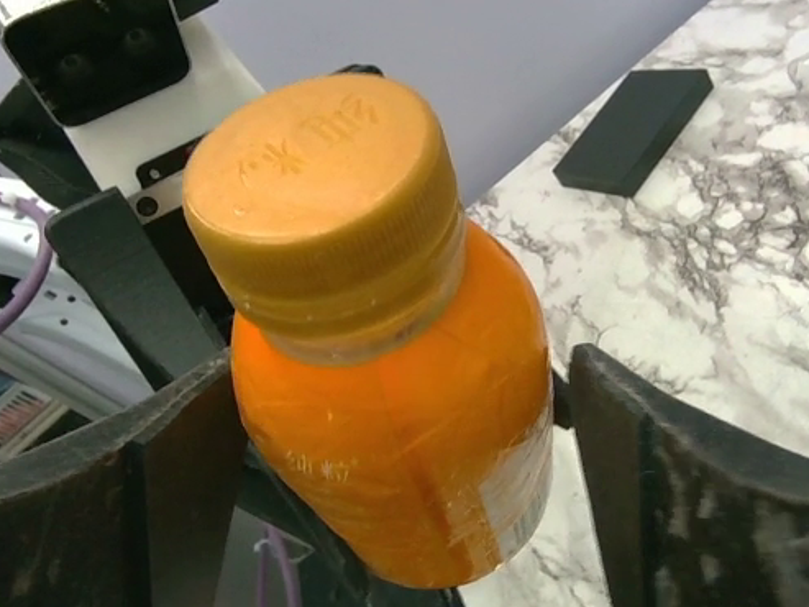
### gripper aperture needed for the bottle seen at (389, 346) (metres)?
Approximately 0.057 metres.

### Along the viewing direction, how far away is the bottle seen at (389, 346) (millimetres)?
Looks like 104 millimetres.

